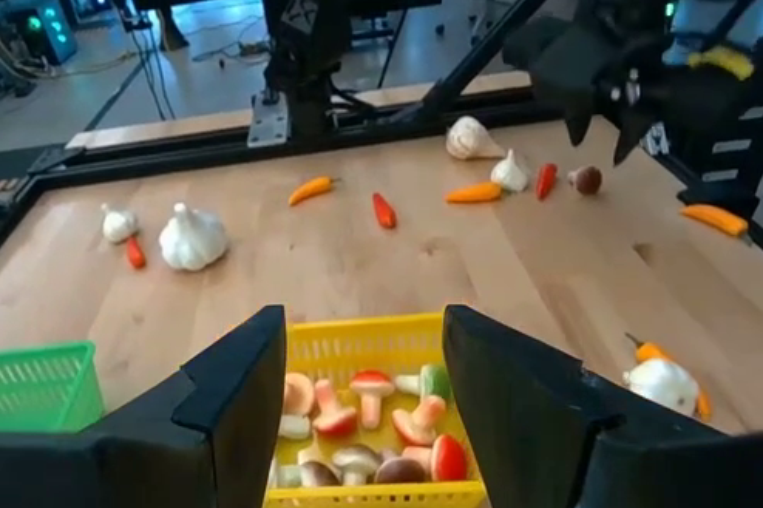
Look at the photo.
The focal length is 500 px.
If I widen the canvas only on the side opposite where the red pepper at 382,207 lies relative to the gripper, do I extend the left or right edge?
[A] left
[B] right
A
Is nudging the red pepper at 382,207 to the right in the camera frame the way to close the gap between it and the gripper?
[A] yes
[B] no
B
